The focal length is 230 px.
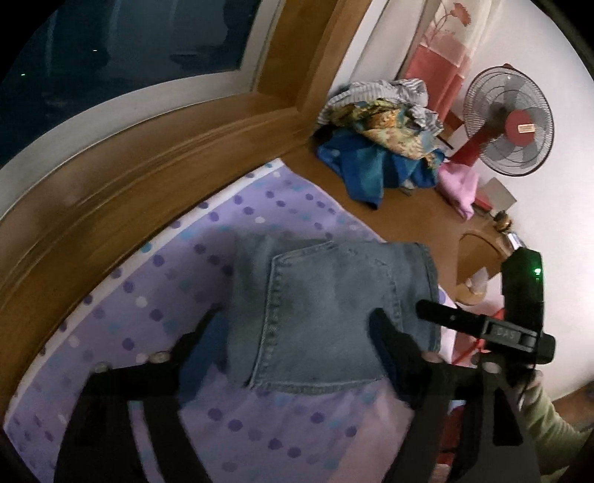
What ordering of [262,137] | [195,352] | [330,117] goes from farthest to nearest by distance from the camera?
[330,117], [262,137], [195,352]

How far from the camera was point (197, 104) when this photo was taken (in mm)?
272

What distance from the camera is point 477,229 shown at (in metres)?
0.583

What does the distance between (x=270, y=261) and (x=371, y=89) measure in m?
0.451

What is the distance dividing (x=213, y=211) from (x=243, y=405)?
213mm

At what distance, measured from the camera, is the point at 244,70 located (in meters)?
0.295

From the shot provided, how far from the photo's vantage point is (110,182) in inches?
5.88

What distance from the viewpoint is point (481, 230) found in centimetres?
59.7

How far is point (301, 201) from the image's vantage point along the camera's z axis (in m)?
0.330

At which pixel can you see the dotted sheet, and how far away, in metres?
[156,305], 0.182 metres

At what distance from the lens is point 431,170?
41.6 centimetres

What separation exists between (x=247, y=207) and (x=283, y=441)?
26.6 cm

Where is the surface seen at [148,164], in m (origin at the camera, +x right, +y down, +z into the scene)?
(-0.144, -0.082, 0.178)

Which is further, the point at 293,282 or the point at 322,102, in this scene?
the point at 322,102

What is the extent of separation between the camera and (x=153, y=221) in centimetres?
21.7

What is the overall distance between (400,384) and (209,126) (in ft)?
1.001

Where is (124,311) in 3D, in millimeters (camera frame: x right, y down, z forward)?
(-162, 58, 164)

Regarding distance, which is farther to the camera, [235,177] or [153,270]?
[235,177]
